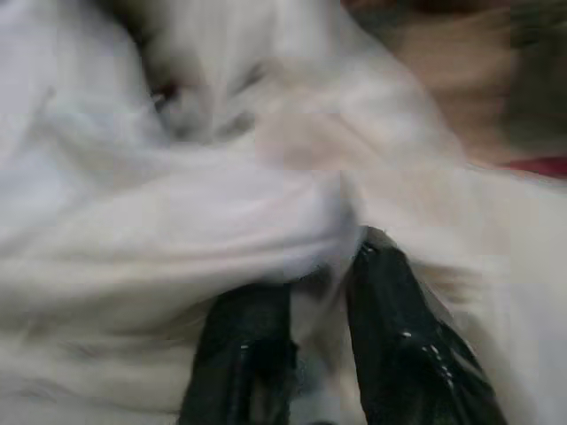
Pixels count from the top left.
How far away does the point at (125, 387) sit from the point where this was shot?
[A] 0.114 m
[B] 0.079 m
[B] 0.079 m
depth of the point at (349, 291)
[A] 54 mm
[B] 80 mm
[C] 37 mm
[B] 80 mm
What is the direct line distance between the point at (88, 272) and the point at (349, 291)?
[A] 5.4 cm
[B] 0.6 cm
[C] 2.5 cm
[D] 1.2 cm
[A] 5.4 cm
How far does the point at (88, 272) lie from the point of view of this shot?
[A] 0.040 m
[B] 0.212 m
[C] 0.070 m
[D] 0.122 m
[C] 0.070 m
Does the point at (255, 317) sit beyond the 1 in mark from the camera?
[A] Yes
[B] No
[A] Yes
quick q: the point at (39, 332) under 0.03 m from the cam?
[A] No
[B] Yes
[A] No
